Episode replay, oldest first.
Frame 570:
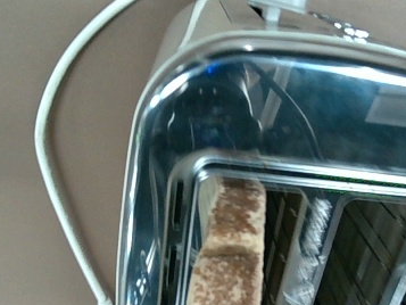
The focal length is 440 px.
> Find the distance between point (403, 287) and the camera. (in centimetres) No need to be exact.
19
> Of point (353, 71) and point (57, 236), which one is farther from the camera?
point (57, 236)
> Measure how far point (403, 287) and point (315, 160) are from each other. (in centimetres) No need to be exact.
8
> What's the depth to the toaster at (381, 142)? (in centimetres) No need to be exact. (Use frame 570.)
16
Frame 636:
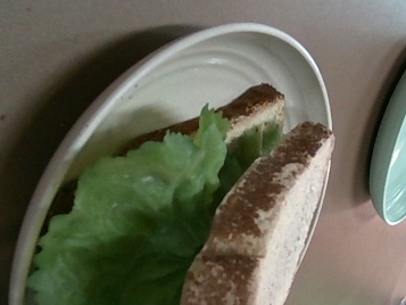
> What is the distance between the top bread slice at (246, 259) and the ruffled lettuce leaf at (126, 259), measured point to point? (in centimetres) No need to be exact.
5
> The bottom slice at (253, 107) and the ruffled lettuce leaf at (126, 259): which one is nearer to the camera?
ruffled lettuce leaf
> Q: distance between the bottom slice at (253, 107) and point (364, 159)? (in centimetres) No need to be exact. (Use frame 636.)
22
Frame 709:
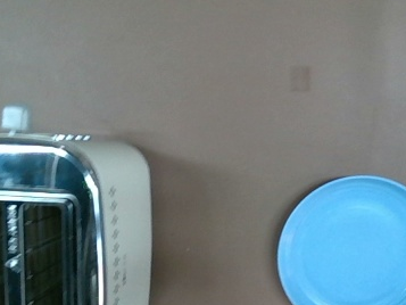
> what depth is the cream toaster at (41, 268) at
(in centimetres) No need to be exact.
41
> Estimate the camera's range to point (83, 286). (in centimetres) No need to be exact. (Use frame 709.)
38
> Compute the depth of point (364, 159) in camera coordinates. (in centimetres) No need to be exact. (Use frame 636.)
39
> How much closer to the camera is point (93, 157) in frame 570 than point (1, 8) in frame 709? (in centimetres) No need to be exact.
22
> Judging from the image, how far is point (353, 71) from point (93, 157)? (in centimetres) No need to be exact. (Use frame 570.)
25
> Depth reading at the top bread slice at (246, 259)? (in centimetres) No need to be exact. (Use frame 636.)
11
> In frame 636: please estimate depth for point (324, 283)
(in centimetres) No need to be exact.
42
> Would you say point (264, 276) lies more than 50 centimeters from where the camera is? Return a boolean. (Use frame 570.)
false
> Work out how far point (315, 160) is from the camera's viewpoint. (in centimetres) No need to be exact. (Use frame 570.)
16
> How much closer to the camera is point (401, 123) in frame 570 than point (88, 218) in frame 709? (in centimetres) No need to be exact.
22
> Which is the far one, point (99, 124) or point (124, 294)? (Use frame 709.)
point (99, 124)
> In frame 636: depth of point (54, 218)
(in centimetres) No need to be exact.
13
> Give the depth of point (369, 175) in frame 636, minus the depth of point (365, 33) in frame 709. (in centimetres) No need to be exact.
-13
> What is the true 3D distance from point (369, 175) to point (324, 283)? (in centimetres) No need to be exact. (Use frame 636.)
12
